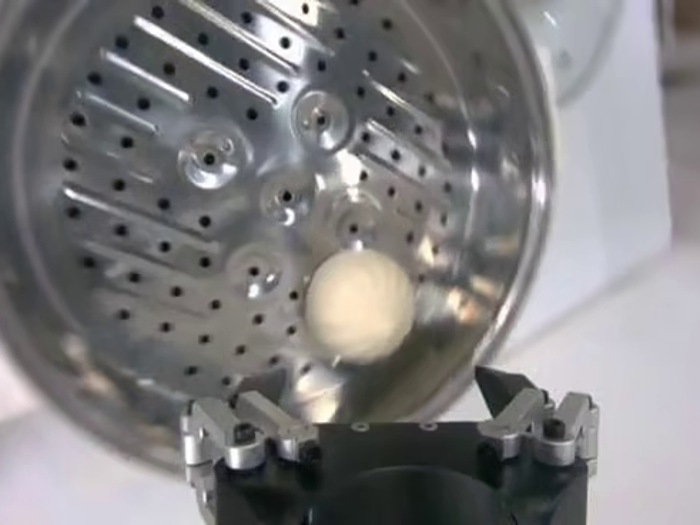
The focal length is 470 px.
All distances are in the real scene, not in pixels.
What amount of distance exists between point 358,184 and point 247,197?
73 millimetres

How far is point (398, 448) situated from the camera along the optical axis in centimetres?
15.0

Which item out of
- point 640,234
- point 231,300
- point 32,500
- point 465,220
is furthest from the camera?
point 640,234

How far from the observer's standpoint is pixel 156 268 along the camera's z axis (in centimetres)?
27.7

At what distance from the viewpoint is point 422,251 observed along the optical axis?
339 mm

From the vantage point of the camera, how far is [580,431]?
0.154 m

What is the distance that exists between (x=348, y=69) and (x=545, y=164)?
13.3 cm

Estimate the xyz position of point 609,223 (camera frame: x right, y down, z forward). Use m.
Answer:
(0.351, -0.053, 0.624)

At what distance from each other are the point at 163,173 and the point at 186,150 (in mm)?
18

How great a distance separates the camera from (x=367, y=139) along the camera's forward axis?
30.7cm

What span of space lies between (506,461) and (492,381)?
0.061m

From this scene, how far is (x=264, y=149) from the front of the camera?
11.16 inches

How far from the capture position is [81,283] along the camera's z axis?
0.862 feet

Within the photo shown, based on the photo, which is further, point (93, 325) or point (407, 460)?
point (93, 325)

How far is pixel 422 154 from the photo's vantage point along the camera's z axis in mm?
324

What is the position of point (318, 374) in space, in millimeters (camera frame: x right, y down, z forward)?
(-22, 79, 329)

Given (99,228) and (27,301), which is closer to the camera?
(27,301)

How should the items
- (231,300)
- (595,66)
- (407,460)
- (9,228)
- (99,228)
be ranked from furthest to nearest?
(595,66)
(231,300)
(99,228)
(9,228)
(407,460)

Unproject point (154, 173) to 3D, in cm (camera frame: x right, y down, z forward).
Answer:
(-10.9, -4.9, 26.4)

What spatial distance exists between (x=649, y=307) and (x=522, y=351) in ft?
0.585

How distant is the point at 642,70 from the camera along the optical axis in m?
0.586

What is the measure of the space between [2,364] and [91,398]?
0.040m

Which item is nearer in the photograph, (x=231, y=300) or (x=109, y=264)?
(x=109, y=264)
